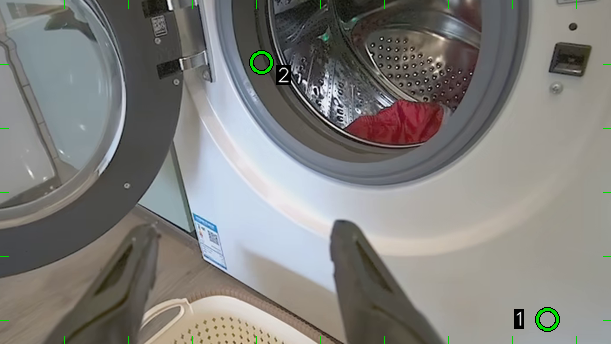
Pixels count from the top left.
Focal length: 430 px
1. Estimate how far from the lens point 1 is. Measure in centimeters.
43.0
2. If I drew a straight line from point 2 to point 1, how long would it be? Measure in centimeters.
40.9
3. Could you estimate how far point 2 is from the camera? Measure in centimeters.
54.6
